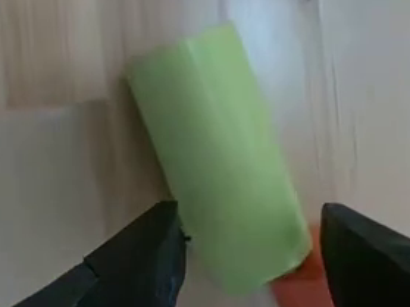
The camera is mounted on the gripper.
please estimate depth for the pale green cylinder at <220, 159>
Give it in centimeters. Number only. 10.4
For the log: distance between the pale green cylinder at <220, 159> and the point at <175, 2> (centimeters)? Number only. 5.0
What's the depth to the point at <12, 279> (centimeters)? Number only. 12.9
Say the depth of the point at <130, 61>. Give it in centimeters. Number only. 12.8
